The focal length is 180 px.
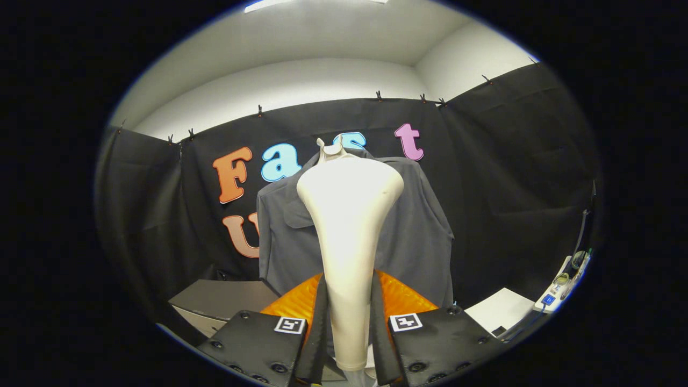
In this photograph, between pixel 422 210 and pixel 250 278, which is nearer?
pixel 422 210

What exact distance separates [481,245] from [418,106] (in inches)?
51.59

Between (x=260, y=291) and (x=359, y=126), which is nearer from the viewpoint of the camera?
(x=260, y=291)

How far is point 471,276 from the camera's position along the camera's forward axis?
100.9 centimetres

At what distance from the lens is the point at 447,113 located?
3.607ft

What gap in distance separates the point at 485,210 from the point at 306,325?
1337 millimetres

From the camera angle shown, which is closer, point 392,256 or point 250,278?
point 392,256

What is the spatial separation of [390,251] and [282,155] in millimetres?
900

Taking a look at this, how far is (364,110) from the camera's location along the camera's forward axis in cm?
105.9

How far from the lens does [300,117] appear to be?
100.6 centimetres

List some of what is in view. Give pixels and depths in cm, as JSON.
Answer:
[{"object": "grey jacket", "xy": [419, 226], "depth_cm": 37.6}]

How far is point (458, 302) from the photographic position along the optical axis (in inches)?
41.36

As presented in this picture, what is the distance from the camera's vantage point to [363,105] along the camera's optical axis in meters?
1.064

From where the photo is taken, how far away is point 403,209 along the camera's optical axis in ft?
1.243

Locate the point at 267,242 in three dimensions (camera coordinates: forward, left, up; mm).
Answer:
(346, 175, -105)

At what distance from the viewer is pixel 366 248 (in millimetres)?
122

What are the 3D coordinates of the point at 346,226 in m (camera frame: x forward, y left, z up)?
(0.124, 0.001, -0.021)

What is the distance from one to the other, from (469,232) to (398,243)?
1.067 m
